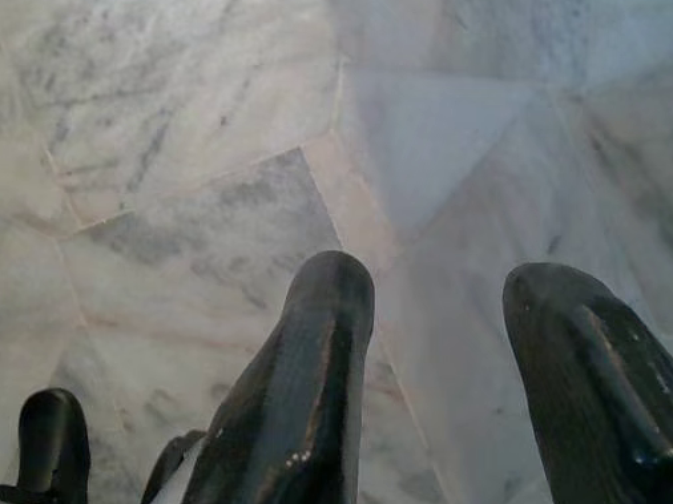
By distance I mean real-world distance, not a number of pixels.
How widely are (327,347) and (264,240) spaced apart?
1.940 ft

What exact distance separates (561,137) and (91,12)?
607 mm

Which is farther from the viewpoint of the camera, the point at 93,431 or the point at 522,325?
the point at 93,431

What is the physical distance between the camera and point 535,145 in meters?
0.66

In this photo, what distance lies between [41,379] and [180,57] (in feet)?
1.36

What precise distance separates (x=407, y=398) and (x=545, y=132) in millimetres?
372

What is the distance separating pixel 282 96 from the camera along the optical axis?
0.67 metres

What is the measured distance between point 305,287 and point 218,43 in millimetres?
665

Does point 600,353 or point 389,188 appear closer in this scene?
point 600,353

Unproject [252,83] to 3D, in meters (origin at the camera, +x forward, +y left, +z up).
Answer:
(0.672, 0.104, 0.209)

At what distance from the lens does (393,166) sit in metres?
0.66

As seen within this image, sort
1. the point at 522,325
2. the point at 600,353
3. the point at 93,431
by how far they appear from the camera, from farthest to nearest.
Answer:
the point at 93,431, the point at 522,325, the point at 600,353

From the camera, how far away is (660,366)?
62 millimetres

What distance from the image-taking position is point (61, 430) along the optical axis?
23.47 inches

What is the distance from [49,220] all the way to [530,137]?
593 millimetres

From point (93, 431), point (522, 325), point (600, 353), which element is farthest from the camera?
point (93, 431)

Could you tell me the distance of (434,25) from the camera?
675mm

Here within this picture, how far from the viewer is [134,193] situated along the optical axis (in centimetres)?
66.2

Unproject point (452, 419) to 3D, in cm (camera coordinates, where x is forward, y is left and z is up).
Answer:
(62.9, -13.7, -19.8)

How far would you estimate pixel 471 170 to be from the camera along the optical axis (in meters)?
0.66

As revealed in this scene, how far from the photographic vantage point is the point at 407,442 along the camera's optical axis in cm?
62.7

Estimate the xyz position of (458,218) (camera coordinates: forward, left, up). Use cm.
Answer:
(65.4, -14.9, 4.1)
